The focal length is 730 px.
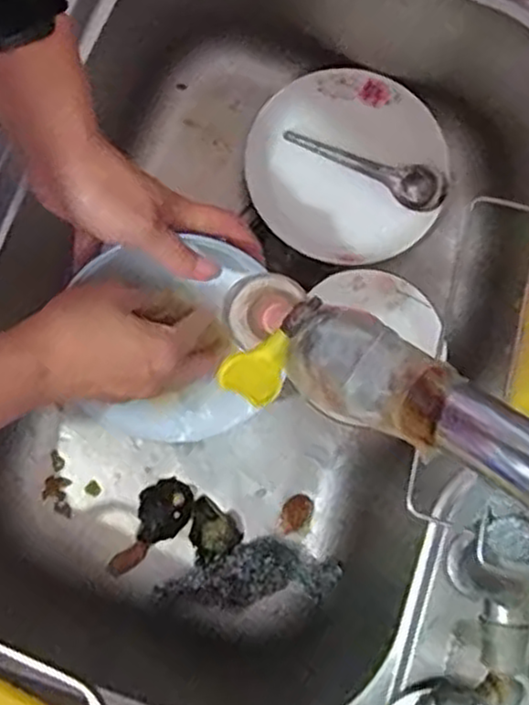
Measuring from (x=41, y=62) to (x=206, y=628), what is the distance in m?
0.432

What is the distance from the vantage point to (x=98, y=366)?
1.314 feet

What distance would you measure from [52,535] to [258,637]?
0.179 m

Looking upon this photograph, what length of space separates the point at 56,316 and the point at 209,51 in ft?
1.220

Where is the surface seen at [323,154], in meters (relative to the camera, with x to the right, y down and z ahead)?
(0.054, -0.183, 0.656)

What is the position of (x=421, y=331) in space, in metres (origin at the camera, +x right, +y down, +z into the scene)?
(0.129, -0.020, 0.606)

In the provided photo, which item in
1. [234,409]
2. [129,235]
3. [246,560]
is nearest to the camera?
[129,235]

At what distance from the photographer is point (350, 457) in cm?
64.8

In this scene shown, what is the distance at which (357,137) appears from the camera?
653 millimetres

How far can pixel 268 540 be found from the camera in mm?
624

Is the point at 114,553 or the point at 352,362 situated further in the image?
the point at 114,553

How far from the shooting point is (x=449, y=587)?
1.548ft

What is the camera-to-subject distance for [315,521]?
634 millimetres

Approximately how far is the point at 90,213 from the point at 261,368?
0.210m

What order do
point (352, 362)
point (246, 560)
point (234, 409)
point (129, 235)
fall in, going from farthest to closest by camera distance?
point (246, 560), point (234, 409), point (129, 235), point (352, 362)

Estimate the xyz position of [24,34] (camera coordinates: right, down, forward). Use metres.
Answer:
(-0.119, -0.157, 0.341)

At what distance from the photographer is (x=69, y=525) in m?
0.614

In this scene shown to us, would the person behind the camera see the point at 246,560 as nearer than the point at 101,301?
No

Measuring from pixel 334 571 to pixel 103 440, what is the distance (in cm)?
21.8

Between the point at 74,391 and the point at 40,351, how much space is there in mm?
34

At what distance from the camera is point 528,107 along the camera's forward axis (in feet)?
1.859

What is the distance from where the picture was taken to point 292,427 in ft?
2.123
